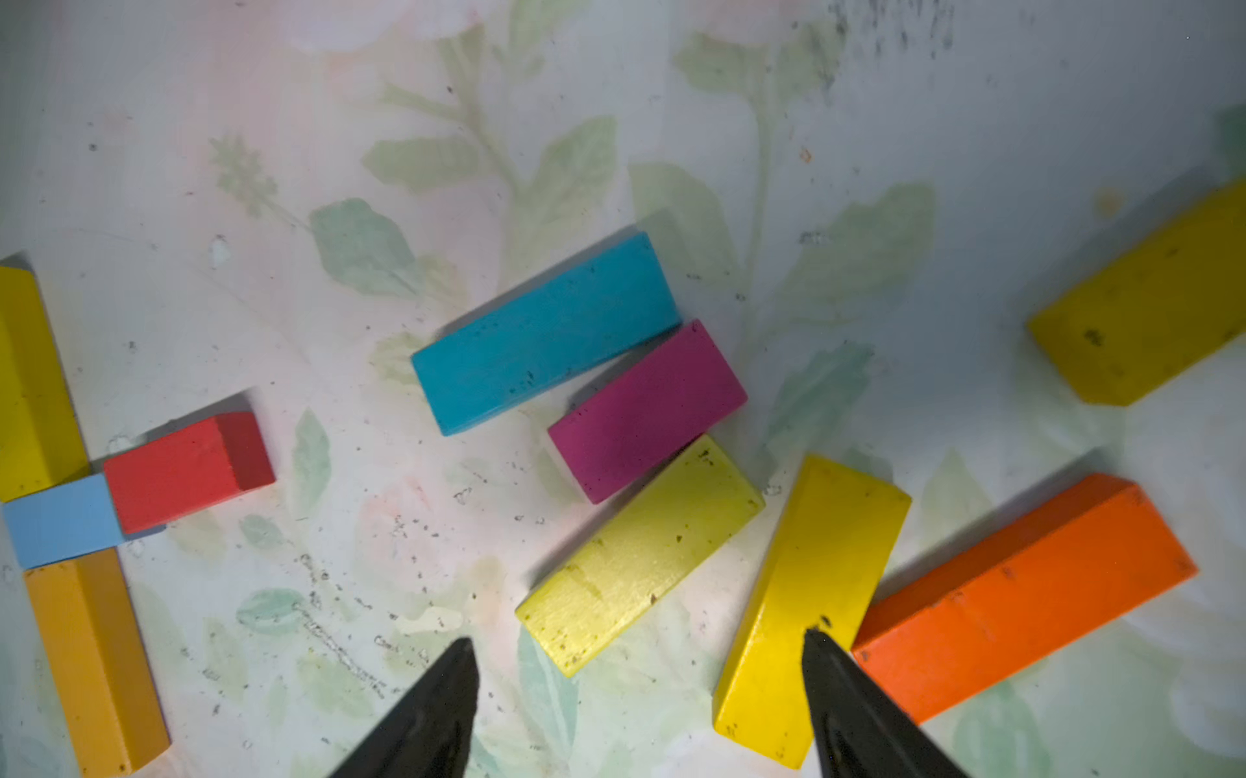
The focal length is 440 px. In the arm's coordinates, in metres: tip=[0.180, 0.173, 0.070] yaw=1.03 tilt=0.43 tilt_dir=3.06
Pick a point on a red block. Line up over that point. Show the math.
Red block: at (205, 463)
Spot straight below the gripper: (657, 554)
Gap right in the image ≈ -0.173 m
Gap up in the image ≈ 0.021 m
Image right, in the arm's axes = (cos(yaw), sin(yaw)) = (cos(1.03), sin(1.03)) = (0.515, 0.857)
Image up, in the arm's axes = (-sin(yaw), cos(yaw)) = (-0.857, 0.515)
Move = gap right × image right + gap up × image up = -0.173 × (0.515, 0.857) + 0.021 × (-0.857, 0.515) = (-0.107, -0.137) m
New position = tip + move = (0.180, 0.173) + (-0.107, -0.137) = (0.073, 0.036) m
Length of the move = √((-0.107)² + (-0.137)²) = 0.174 m
Lined up already (within 0.02 m)? 0.174 ≥ 0.02, so no
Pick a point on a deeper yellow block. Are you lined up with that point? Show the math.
Deeper yellow block: at (837, 533)
Spot straight below the gripper: (657, 554)
Gap right in the image ≈ 0.055 m
Gap up in the image ≈ 0.010 m
Image right, in the arm's axes = (cos(yaw), sin(yaw)) = (cos(1.03), sin(1.03)) = (0.515, 0.857)
Image up, in the arm's axes = (-sin(yaw), cos(yaw)) = (-0.857, 0.515)
Move = gap right × image right + gap up × image up = 0.055 × (0.515, 0.857) + 0.010 × (-0.857, 0.515) = (0.020, 0.052) m
New position = tip + move = (0.180, 0.173) + (0.020, 0.052) = (0.200, 0.225) m
Length of the move = √(0.020² + 0.052²) = 0.056 m
Lined up (within 0.02 m)? 0.056 ≥ 0.02, so no
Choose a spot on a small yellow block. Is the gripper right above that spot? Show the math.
Small yellow block: at (698, 500)
Spot straight below the gripper: (657, 554)
Gap right in the image ≈ 0.013 m
Gap up in the image ≈ 0.017 m
Image right, in the arm's axes = (cos(yaw), sin(yaw)) = (cos(1.03), sin(1.03)) = (0.515, 0.857)
Image up, in the arm's axes = (-sin(yaw), cos(yaw)) = (-0.857, 0.515)
Move = gap right × image right + gap up × image up = 0.013 × (0.515, 0.857) + 0.017 × (-0.857, 0.515) = (-0.008, 0.020) m
New position = tip + move = (0.180, 0.173) + (-0.008, 0.020) = (0.172, 0.193) m
Length of the move = √((-0.008)² + 0.020²) = 0.022 m
Lined up (within 0.02 m)? 0.022 ≥ 0.02, so no
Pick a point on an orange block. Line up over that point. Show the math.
Orange block: at (1092, 555)
Spot straight below the gripper: (657, 554)
Gap right in the image ≈ 0.122 m
Gap up in the image ≈ 0.008 m
Image right, in the arm's axes = (cos(yaw), sin(yaw)) = (cos(1.03), sin(1.03)) = (0.515, 0.857)
Image up, in the arm's axes = (-sin(yaw), cos(yaw)) = (-0.857, 0.515)
Move = gap right × image right + gap up × image up = 0.122 × (0.515, 0.857) + 0.008 × (-0.857, 0.515) = (0.056, 0.109) m
New position = tip + move = (0.180, 0.173) + (0.056, 0.109) = (0.236, 0.282) m
Length of the move = √(0.056² + 0.109²) = 0.123 m
Lined up already (within 0.02 m)? 0.123 ≥ 0.02, so no
